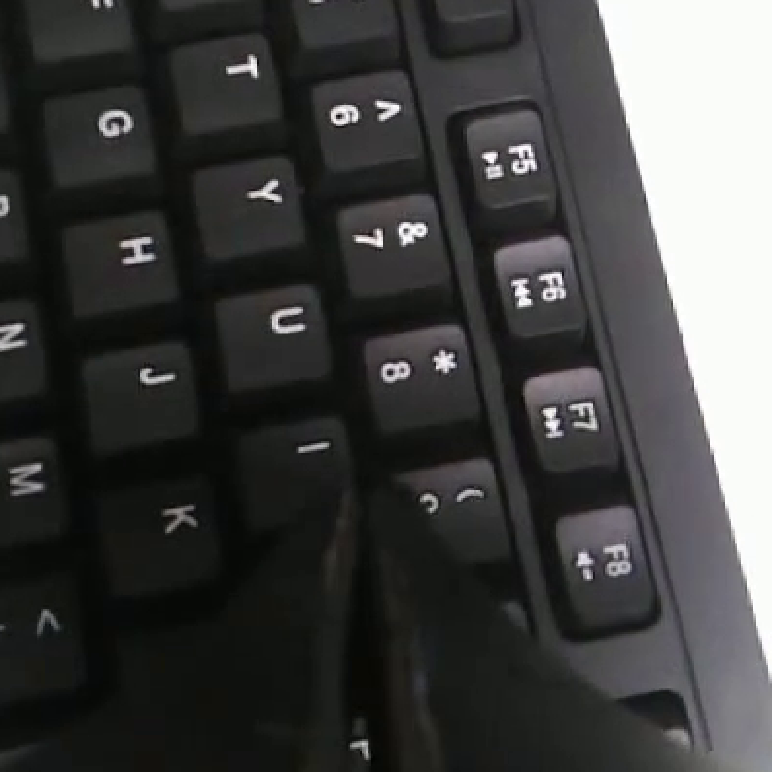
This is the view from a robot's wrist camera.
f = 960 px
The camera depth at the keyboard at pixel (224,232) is five inches.
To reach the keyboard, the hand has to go left.
